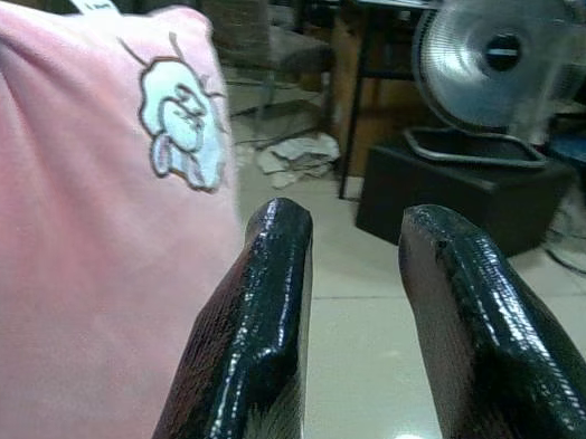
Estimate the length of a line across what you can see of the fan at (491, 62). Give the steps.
Physical size ≈ 42.0 cm
Endpoints: (413, 55), (582, 71)
Size in the image = sqrt((582 - 413)^2 + (71 - 55)^2) = 170 px
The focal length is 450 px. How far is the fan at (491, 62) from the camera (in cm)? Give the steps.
Depth = focal length * physical size / size in the image = 450 * 42.0 / 170 = 111.2 cm
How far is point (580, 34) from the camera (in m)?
1.116
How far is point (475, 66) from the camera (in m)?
1.151
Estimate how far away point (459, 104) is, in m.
1.178
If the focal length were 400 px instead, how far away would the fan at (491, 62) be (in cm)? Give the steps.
Depth = focal length * physical size / size in the image = 400 * 42.0 / 170 = 98.8 cm
